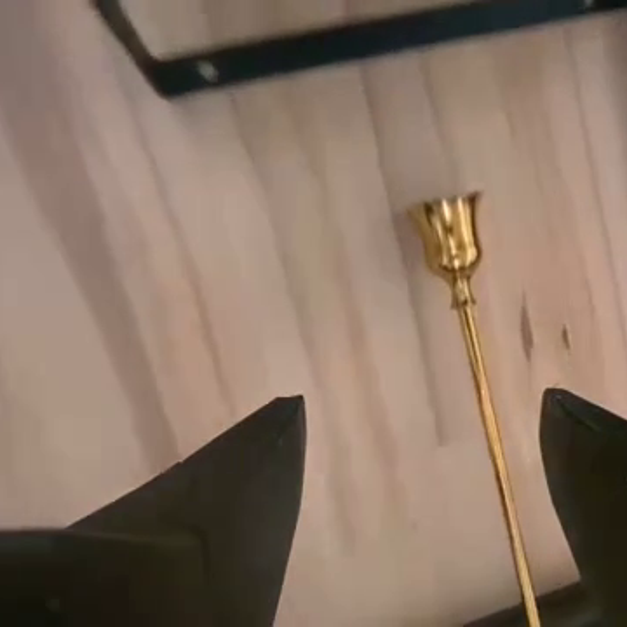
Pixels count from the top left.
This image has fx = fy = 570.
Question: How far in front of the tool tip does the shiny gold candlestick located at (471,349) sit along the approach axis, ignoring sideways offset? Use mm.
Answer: 142

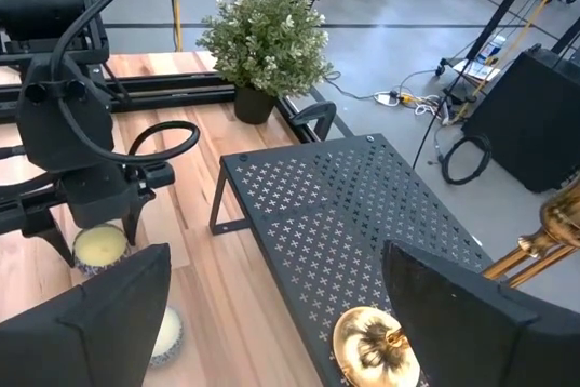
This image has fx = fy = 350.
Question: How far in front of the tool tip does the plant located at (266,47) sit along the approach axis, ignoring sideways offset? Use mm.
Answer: 442

